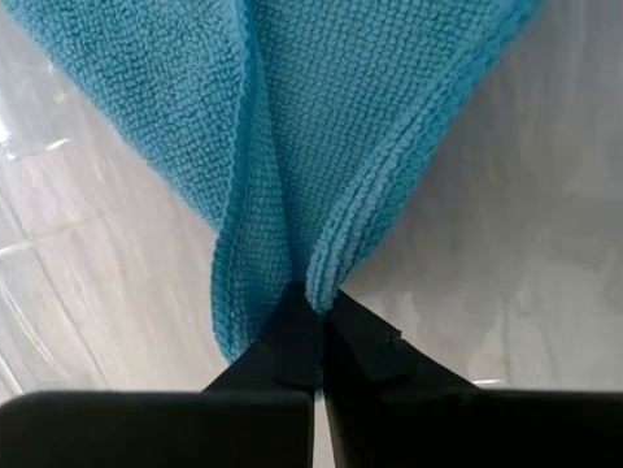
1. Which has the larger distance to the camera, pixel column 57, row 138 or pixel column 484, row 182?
Pixel column 57, row 138.
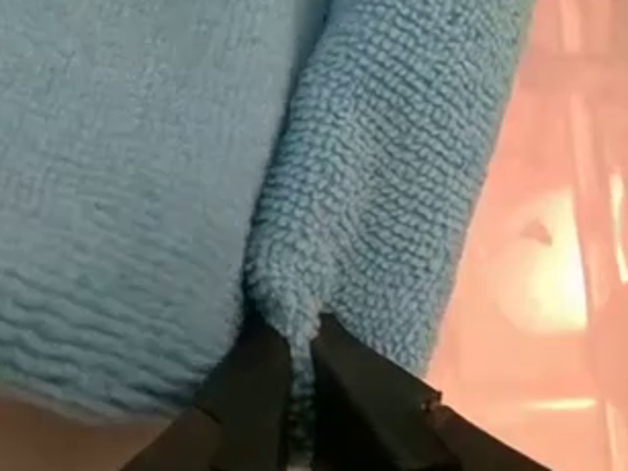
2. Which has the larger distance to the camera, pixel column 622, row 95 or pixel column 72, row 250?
Pixel column 622, row 95.
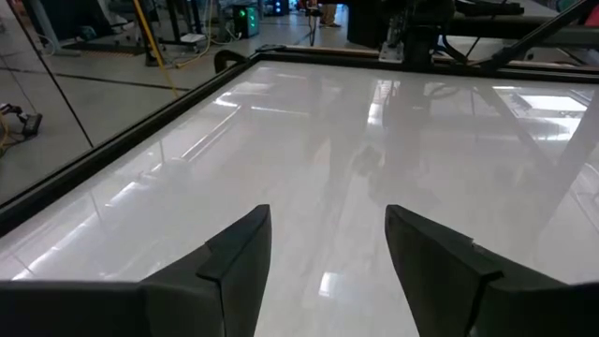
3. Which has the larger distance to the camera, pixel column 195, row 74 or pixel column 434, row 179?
Pixel column 195, row 74.
